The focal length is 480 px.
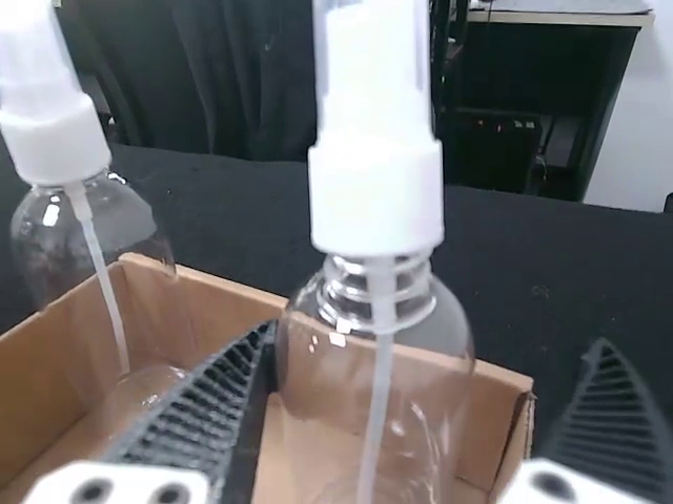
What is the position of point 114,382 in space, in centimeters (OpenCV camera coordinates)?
(-7.3, 4.6, 16.2)

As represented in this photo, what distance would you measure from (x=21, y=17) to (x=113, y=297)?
0.078 metres

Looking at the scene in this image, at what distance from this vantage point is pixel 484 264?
263 millimetres

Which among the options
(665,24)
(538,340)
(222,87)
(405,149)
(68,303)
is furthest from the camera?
(665,24)

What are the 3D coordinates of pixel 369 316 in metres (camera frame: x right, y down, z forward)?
(0.008, 0.014, 0.092)

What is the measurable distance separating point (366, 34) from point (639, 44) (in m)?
1.562

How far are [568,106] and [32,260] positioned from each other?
63.27 inches

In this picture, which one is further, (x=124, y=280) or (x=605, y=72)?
(x=605, y=72)

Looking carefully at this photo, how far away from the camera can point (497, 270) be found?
25.9cm

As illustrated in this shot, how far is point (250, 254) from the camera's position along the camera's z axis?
314 mm

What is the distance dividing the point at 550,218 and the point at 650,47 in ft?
4.336

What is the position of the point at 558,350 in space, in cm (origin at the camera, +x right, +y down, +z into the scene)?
(10.1, 4.6, 21.2)

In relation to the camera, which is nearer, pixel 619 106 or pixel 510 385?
pixel 510 385

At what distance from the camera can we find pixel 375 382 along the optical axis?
0.318 ft

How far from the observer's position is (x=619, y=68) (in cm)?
133.6

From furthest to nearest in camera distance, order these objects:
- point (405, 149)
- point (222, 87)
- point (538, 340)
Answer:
point (222, 87) → point (538, 340) → point (405, 149)

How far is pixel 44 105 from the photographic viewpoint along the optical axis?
0.388ft

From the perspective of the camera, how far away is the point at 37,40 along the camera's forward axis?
0.369ft

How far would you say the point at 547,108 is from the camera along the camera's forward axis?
58.12 inches

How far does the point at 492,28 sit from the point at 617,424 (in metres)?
1.560

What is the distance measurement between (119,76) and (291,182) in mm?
443

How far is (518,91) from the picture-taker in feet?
4.847

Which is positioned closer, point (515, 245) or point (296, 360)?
point (296, 360)
